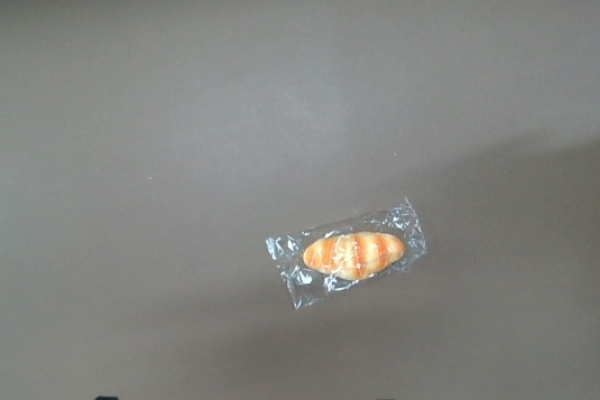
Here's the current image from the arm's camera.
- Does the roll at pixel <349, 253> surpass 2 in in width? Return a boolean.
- true
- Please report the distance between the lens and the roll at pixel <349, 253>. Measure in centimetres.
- 60.0 cm
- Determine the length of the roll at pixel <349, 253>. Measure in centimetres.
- 13.7 cm
